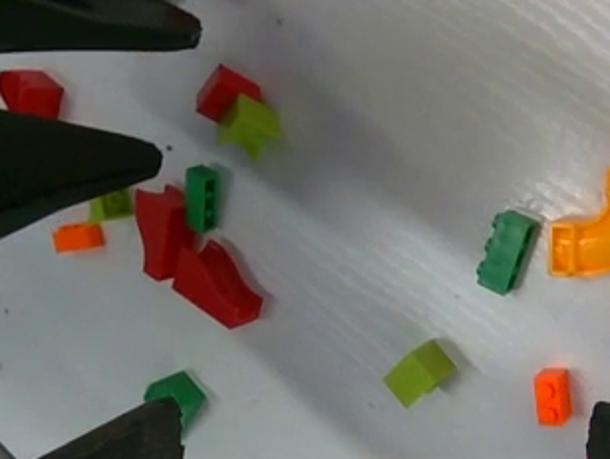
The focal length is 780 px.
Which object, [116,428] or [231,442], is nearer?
[116,428]

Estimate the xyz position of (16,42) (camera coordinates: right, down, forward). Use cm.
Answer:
(-7.0, -4.5, 20.7)

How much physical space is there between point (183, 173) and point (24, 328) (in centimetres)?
14.5

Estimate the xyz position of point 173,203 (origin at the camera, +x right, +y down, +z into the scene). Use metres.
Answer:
(-0.048, -0.009, 0.306)

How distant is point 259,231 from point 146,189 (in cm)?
5.9

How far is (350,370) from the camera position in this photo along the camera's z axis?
0.923 feet

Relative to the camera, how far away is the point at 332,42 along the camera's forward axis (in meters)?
0.26

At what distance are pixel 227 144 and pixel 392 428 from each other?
0.393 ft

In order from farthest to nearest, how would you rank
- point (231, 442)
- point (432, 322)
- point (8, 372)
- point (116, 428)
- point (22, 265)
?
point (8, 372) → point (22, 265) → point (231, 442) → point (432, 322) → point (116, 428)

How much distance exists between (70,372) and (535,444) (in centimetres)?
23.6

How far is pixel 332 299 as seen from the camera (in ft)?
0.92

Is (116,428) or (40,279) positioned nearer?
(116,428)

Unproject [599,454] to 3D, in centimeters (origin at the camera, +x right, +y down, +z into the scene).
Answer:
(5.2, 4.0, 13.0)

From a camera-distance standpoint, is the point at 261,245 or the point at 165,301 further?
the point at 165,301

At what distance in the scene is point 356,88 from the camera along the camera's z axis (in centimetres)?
26.1

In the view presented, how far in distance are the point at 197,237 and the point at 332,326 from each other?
6.9cm

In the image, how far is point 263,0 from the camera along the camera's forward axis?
0.28 meters

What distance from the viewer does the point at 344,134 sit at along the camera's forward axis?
0.875 ft

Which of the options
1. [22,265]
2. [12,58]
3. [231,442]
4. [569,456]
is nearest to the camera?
[569,456]

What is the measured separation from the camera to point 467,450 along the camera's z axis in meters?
0.26

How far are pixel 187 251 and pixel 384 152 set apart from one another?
0.289ft

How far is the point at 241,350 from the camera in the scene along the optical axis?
31.4 centimetres

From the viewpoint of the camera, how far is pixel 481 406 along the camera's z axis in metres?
0.25
